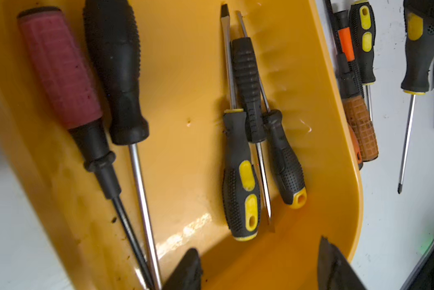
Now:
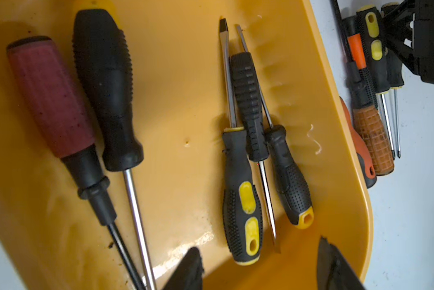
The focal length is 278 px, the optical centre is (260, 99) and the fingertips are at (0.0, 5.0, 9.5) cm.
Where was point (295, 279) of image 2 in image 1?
[288, 257]
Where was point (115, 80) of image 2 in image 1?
[125, 55]
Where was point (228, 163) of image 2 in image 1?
[229, 143]
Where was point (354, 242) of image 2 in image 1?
[344, 223]
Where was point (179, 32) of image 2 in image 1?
[182, 14]
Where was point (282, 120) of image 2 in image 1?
[278, 105]
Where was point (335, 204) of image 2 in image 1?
[327, 186]
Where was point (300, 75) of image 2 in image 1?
[297, 61]
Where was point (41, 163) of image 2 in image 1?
[49, 134]
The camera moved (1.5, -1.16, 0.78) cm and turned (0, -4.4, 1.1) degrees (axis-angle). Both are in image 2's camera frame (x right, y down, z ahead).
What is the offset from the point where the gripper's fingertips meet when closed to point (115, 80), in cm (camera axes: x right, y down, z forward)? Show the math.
Same point in image 1: (125, 55)
Lens distortion: small
Corrected for the turn = (125, 55) rotated by (0, 4.4, -1.1) degrees = (150, 59)
Shift in x = 150 - 115 = 35 px
Pixels from centre = 150 - 260 = -110 px
Depth = (focal length · move right - pixels from centre · move ahead) / shift = (278 · 1.5 - (-110) · 0.78) / 35 = (417 - (-85.8)) / 35 = 502.8 / 35 = 14.4 cm
Right of the camera = (x - centre x) · depth / focal length = (115 - 260) · 14.4 / 278 = -7.5 cm
Down from the camera = (y - centre y) · depth / focal length = (80 - 99) · 14.4 / 278 = -1.0 cm
Offset = (right, down, depth) - fingertips = (-7.5, -1.0, 14.4) - (0.0, 5.0, 9.5) = (-7.5, -6.0, 4.9) cm
Is that point where the fingertips would close? no
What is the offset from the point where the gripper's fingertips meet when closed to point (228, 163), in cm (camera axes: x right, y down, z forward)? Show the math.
Same point in image 1: (229, 143)
Lens distortion: small
Corrected for the turn = (229, 143) rotated by (0, 4.4, -1.1) degrees = (251, 143)
Shift in x = 251 - 228 = 23 px
Pixels from centre = 251 - 260 = -9 px
Depth = (focal length · move right - pixels from centre · move ahead) / shift = (278 · 1.5 - (-9) · 0.78) / 23 = (417 - (-7.02)) / 23 = 424.02 / 23 = 18.4 cm
Right of the camera ≈ -2.1 cm
Down from the camera ≈ 3.9 cm
Offset = (right, down, depth) - fingertips = (-2.1, 3.9, 18.4) - (0.0, 5.0, 9.5) = (-2.1, -1.1, 8.9) cm
Is that point where the fingertips would close? no
